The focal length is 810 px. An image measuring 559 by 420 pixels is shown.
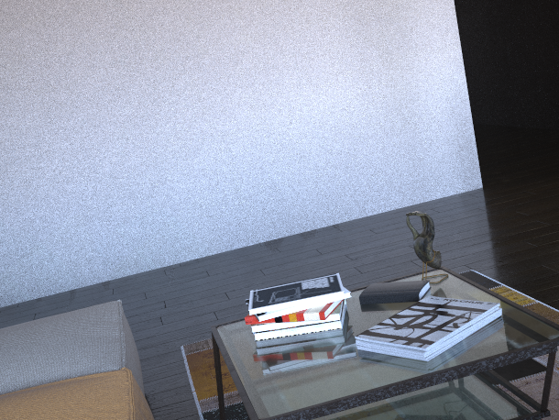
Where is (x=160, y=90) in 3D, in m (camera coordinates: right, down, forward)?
(-0.75, -0.75, 5.13)

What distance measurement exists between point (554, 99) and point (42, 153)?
15.3ft

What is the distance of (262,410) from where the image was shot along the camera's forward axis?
1778 millimetres

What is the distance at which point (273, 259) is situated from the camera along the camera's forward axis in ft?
16.0

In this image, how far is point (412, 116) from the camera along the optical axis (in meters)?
5.50

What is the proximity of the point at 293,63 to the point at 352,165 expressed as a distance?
775 mm

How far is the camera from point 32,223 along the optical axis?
200 inches

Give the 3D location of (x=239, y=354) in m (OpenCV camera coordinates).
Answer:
(-0.11, 0.39, 2.16)

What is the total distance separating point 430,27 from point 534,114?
2798 mm

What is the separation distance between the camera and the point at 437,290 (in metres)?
2.36

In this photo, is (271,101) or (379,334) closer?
(379,334)

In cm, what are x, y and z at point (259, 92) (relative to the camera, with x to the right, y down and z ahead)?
(-13, -76, 526)

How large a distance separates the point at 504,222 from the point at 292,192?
142cm

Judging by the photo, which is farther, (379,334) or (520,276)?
(520,276)

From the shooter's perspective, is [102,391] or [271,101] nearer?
[102,391]

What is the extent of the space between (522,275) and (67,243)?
113 inches

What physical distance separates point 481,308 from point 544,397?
0.86 ft

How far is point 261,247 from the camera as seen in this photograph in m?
5.27

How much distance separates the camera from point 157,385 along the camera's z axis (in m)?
3.20

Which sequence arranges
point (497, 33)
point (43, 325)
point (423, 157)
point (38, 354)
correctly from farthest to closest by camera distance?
point (497, 33) → point (423, 157) → point (43, 325) → point (38, 354)

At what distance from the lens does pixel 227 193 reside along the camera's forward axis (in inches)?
209

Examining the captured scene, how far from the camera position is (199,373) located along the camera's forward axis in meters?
3.21

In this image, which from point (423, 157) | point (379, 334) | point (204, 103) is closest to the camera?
point (379, 334)
